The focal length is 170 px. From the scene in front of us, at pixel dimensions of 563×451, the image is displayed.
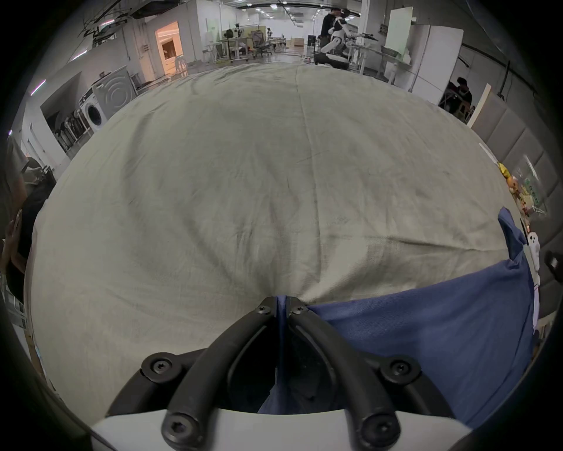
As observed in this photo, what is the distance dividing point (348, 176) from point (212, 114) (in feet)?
0.675

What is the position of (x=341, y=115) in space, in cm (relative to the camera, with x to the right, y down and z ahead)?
(8.4, -15.6, 19.3)

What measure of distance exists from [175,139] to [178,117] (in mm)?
84

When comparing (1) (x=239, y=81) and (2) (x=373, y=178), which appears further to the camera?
(1) (x=239, y=81)

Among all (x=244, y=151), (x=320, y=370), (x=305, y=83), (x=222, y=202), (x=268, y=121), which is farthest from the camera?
(x=305, y=83)

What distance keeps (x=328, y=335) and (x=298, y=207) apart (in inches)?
3.35

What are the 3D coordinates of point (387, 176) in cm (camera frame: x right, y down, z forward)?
(10.4, -4.9, 13.8)

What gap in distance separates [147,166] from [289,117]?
18.2cm

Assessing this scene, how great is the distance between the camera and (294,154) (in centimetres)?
14.5

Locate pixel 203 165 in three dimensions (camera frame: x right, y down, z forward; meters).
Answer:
(-0.074, -0.057, 0.139)

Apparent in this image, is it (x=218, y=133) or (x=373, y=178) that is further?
(x=218, y=133)

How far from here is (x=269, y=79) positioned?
0.939ft

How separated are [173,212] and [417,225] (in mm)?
210

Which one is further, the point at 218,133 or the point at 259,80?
the point at 259,80

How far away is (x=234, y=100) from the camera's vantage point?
216 mm

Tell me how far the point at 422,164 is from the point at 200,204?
10.12 inches

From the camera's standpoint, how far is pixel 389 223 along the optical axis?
0.113m

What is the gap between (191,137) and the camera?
16.4 centimetres

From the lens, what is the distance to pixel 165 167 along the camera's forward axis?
141mm

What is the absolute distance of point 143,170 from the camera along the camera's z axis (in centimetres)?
14.2

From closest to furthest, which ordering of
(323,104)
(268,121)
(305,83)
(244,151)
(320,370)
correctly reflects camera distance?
(320,370) → (244,151) → (268,121) → (323,104) → (305,83)

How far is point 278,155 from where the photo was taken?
14.4 cm

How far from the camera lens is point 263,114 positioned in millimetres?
186
